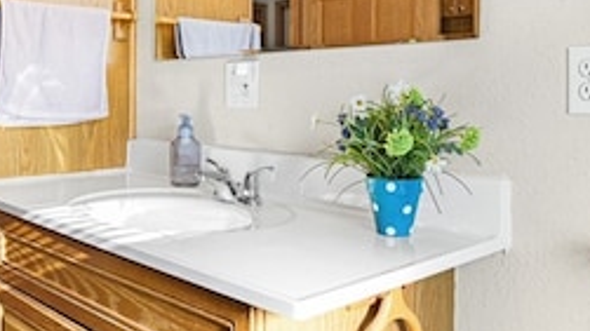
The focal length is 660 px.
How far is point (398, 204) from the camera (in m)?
1.161
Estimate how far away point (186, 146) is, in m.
1.733
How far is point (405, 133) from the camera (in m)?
1.144
